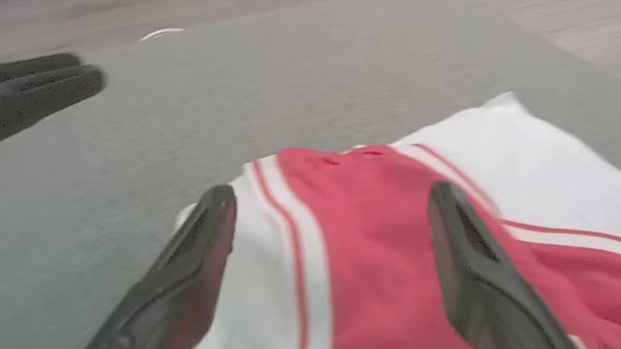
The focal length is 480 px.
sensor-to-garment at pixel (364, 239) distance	193 mm
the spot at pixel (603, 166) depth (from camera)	266 mm
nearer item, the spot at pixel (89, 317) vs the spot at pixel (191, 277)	the spot at pixel (191, 277)
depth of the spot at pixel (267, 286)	187 mm
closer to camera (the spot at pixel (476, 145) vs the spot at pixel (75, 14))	the spot at pixel (476, 145)
